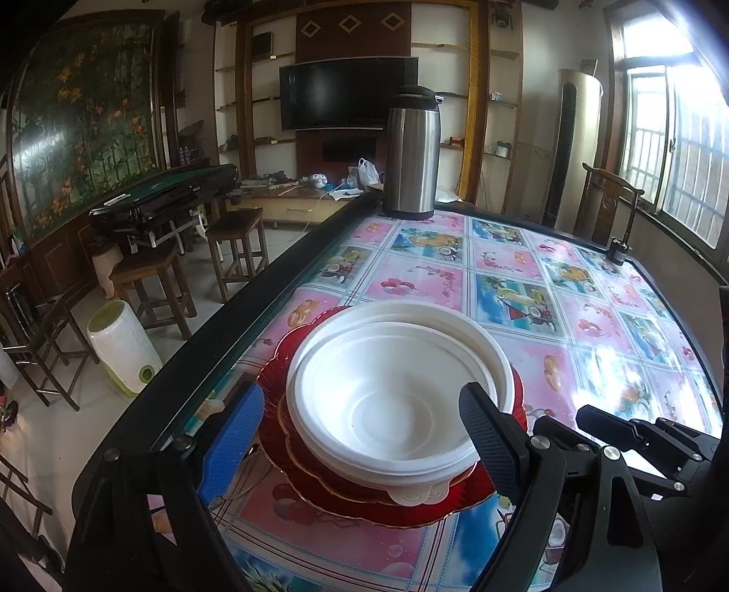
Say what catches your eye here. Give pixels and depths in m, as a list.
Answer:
- nested white foam bowls (391, 401): 0.209 m

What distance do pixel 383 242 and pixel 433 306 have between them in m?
0.289

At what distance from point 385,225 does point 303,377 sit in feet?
1.484

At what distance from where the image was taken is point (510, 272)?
1.403 feet

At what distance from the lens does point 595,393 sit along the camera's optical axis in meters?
0.224

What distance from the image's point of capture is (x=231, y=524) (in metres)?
0.138

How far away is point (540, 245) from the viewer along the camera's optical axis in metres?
0.534

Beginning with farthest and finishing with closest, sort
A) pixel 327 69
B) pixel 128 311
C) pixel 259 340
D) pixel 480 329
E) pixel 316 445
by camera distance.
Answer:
pixel 327 69 → pixel 128 311 → pixel 259 340 → pixel 480 329 → pixel 316 445

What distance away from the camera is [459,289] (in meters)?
0.380

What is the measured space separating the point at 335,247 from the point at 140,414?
376 millimetres

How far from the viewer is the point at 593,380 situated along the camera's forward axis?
0.239m

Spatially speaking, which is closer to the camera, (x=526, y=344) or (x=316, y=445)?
(x=316, y=445)

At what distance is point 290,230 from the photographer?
2.346 meters

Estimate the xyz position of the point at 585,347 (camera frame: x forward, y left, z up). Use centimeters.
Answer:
(28.1, -29.4, -5.1)

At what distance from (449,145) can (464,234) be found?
193.6 cm

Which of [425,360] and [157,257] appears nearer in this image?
[425,360]

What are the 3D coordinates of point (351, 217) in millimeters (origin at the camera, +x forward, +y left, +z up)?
(593, 23, 199)

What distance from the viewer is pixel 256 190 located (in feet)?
7.824
